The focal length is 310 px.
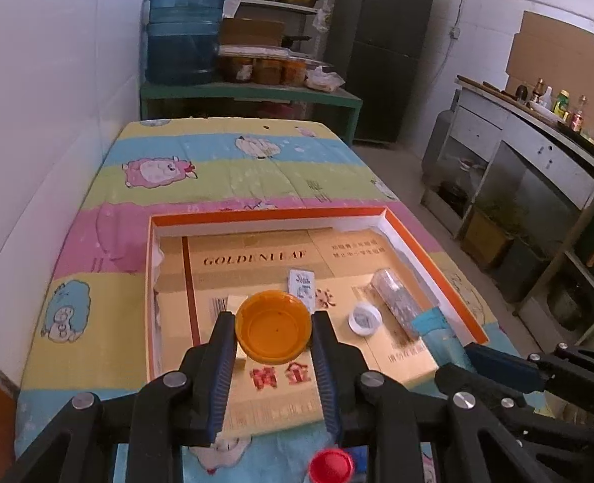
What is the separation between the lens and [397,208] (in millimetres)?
483

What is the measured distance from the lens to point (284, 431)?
0.193m

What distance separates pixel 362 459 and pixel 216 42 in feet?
3.744

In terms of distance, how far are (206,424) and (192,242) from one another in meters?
0.283

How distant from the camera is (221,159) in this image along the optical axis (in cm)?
50.2

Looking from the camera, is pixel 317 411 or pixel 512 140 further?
pixel 512 140

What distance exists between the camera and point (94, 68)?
0.371 m

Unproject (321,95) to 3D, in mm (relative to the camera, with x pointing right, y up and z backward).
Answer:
(94, 528, -1035)

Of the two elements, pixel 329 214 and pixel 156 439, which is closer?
pixel 156 439

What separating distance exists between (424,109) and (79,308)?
247.1 cm

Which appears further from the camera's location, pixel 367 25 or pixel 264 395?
pixel 367 25

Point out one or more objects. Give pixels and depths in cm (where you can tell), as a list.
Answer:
- orange-rimmed shallow box (429, 271): 33.5 cm
- water jug (185, 32)
- orange bottle cap (273, 325): 12.2 cm

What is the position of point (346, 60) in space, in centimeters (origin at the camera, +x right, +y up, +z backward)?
(34.8, 120.5, -179.2)

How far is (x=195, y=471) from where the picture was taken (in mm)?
156

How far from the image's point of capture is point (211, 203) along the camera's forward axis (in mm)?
396

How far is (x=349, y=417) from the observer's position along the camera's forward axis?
6.6cm

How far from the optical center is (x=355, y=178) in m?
0.537

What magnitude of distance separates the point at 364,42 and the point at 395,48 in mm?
258
